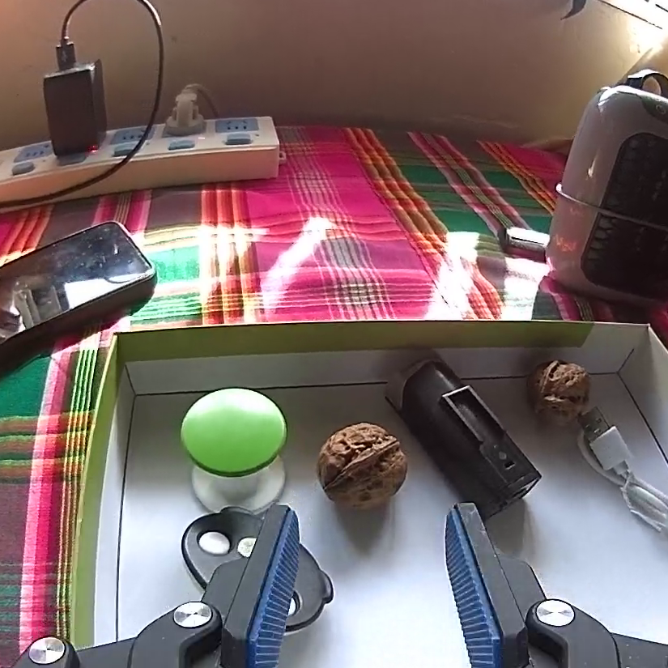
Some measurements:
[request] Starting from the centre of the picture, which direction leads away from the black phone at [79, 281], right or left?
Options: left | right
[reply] right
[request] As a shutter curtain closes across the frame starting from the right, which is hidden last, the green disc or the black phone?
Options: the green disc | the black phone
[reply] the black phone
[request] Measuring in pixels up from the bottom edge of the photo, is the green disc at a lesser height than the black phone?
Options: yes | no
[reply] yes
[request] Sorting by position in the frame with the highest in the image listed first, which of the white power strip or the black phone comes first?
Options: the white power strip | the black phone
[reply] the white power strip
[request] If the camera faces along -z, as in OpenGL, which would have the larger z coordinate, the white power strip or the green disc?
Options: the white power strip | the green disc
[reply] the green disc
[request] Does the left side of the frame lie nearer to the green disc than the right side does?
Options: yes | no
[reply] yes
